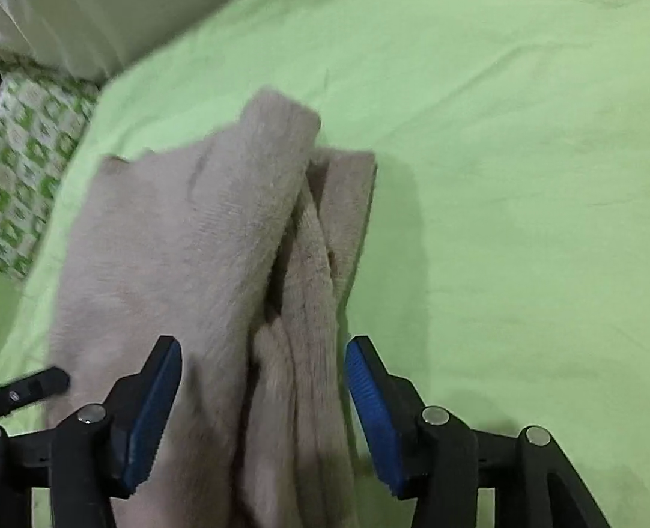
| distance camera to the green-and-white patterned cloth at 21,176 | 430 mm |
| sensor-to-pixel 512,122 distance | 164 mm |
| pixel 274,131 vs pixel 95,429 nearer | Pixel 95,429 |
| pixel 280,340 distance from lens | 149 mm |
